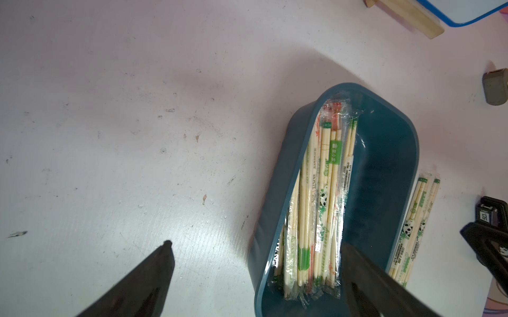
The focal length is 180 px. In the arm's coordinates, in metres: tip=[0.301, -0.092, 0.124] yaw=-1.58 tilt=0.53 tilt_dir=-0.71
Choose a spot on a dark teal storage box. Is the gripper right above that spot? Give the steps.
Dark teal storage box: at (385, 165)
Going straight down, the gripper lands at: (219, 197)
Offset right in the picture ≈ 0.223 m
Offset up in the picture ≈ 0.026 m
Picture right, in the arm's axes = (cos(yaw), sin(yaw)) = (cos(-1.58), sin(-1.58)) = (-0.009, -1.000)
Picture up, in the arm's axes = (-sin(yaw), cos(yaw)) = (1.000, -0.009)
Move = offset right × picture right + offset up × picture up = 0.223 × (-0.009, -1.000) + 0.026 × (1.000, -0.009) = (0.024, -0.223) m
Target = tip + move = (0.301, -0.092) + (0.024, -0.223) = (0.325, -0.315) m
Distance to move = √(0.024² + (-0.223)²) = 0.224 m
Lined up (within 0.02 m)? 0.224 ≥ 0.02, so no
